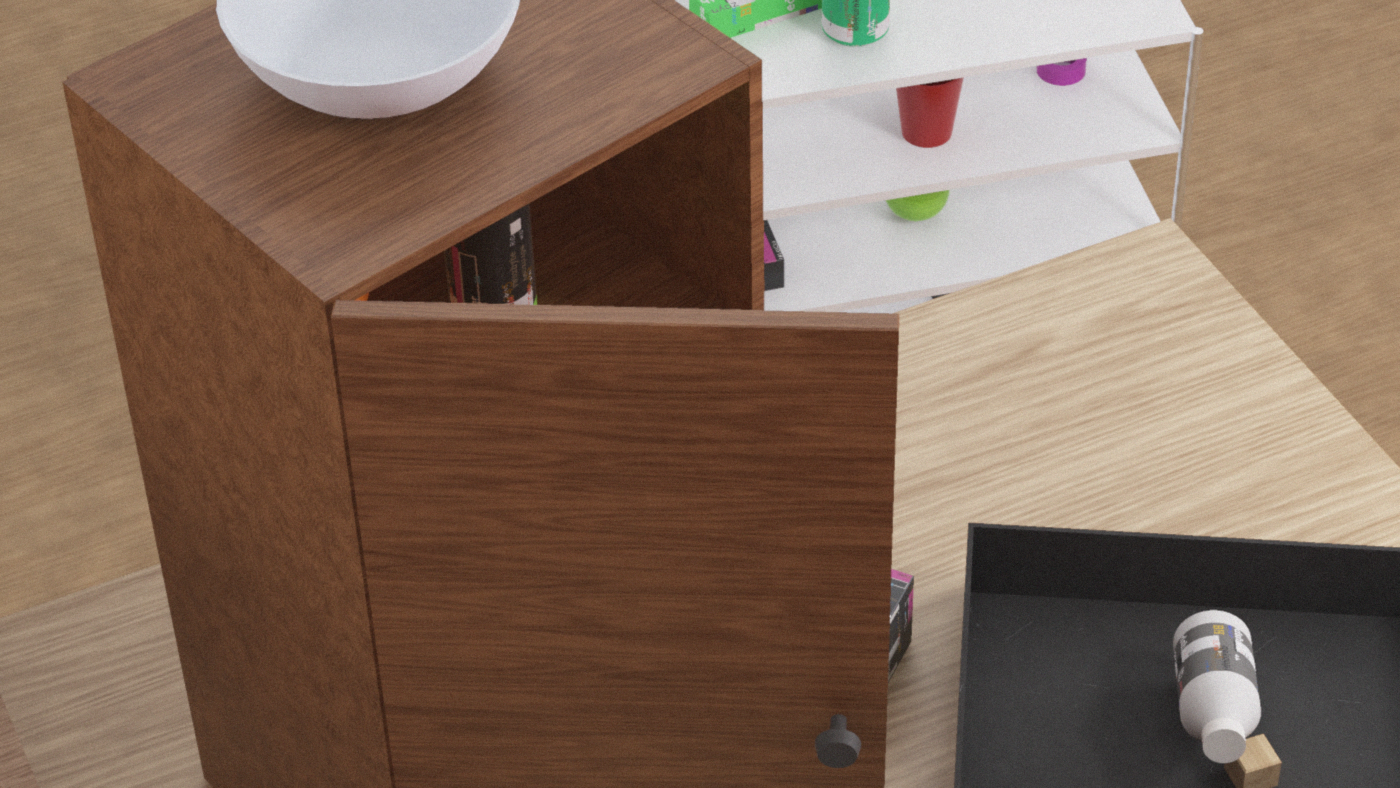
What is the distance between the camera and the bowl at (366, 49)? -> 1.84m
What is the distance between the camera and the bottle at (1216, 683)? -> 2.20m
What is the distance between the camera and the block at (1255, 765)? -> 2.21m
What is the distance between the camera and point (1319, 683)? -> 2.31m
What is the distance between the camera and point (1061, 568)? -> 2.35m
